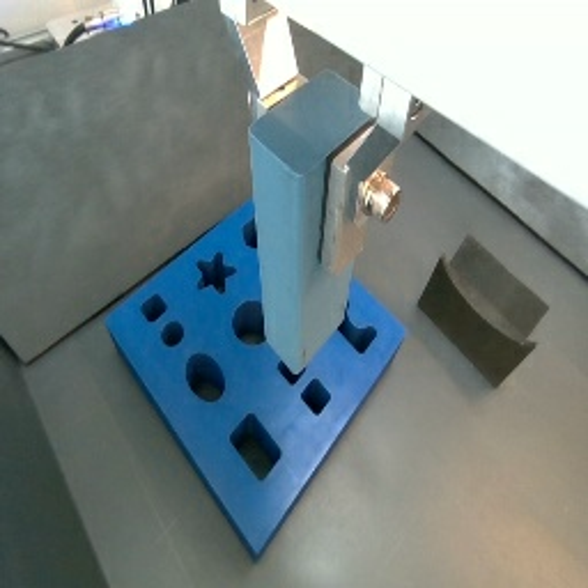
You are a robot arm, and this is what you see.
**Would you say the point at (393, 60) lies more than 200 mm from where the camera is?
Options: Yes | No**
No

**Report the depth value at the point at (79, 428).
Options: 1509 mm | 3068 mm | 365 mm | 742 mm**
365 mm

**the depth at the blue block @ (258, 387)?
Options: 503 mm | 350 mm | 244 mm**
350 mm

